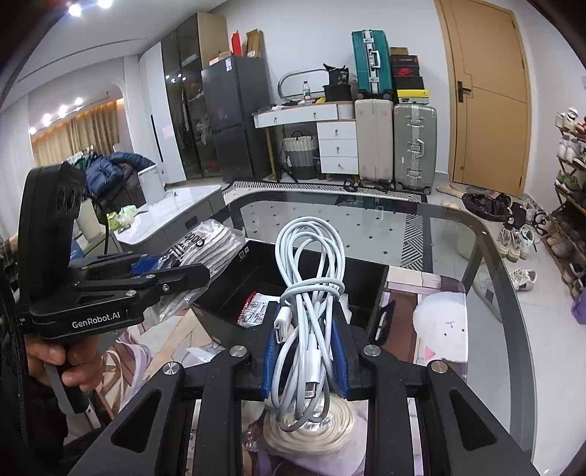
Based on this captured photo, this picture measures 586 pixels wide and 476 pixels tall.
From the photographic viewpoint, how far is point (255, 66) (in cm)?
170.9

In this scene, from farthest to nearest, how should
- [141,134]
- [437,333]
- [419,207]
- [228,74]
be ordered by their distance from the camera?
[141,134] > [228,74] > [419,207] > [437,333]

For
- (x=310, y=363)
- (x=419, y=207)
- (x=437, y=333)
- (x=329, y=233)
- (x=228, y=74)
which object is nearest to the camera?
(x=310, y=363)

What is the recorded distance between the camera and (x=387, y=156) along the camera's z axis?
5.254 ft

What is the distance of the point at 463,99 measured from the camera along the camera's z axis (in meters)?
1.290

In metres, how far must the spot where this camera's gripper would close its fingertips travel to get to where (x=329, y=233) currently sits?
0.056

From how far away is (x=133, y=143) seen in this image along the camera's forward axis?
2580 mm

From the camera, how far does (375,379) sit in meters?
0.065

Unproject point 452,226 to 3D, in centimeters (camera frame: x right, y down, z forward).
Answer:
(35.3, -6.6, 44.9)

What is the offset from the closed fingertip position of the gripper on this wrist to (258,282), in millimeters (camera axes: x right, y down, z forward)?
(-64, 3, 175)

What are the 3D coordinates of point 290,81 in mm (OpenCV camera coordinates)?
(-137, -1768, 1804)

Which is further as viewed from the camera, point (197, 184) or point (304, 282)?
point (197, 184)

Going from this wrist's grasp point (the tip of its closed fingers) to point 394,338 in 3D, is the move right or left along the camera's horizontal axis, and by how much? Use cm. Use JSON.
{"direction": "right", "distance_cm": 10.0}

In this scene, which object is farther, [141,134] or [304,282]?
[141,134]

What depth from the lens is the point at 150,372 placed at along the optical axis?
0.205 meters

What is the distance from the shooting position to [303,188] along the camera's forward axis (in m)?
1.951

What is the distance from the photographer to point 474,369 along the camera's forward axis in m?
0.171

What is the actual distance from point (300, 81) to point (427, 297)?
2.345 m

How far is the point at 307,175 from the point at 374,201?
165.5 centimetres

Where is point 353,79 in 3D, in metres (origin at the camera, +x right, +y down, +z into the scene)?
(0.415, -1.474, 1.445)

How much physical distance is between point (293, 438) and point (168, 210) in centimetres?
113.1

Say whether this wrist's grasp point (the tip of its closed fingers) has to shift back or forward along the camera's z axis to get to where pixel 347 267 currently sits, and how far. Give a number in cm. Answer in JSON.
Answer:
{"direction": "forward", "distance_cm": 11.0}

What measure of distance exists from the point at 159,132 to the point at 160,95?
59.7 centimetres

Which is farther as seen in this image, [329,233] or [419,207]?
[419,207]

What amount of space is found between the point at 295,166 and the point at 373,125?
0.883 metres

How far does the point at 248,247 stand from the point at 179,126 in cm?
308.3

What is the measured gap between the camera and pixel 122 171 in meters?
1.257
